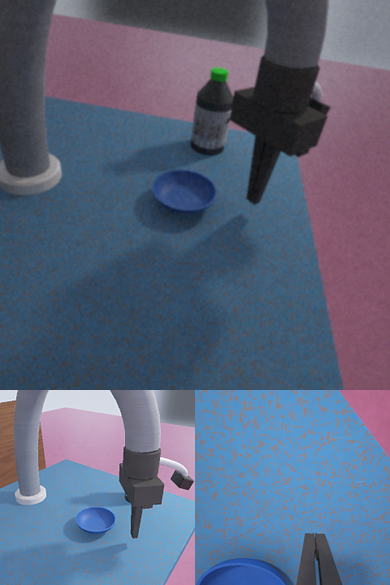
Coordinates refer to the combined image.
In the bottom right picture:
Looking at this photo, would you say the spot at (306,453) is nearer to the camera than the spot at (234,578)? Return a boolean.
true
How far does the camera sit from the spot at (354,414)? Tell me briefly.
Estimated at 12.1 centimetres.
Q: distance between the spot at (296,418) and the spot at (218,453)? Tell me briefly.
~7.4 centimetres
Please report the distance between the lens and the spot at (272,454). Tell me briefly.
Depth: 13.6 centimetres.
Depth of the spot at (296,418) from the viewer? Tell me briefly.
12.4 centimetres.
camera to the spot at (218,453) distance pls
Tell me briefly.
That's 13.8 centimetres.
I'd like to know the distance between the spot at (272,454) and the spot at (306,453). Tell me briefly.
Best guess: 3.0 centimetres.
